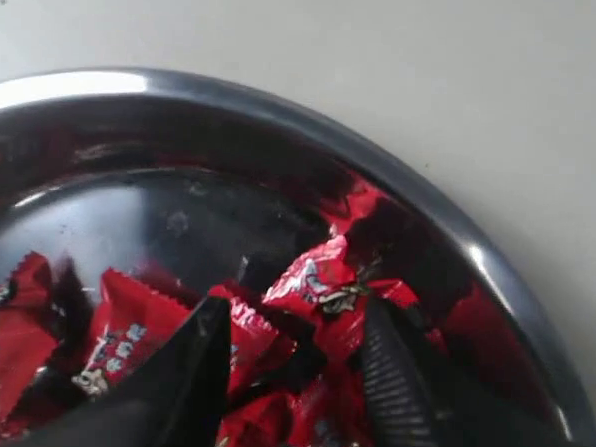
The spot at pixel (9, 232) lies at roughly 152 mm from the camera.
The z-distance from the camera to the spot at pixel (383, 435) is 102 mm.
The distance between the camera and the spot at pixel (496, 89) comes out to 149 mm.
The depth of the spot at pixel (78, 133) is 132 mm.
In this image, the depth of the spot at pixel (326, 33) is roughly 151 mm.
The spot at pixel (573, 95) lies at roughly 148 mm from the camera.
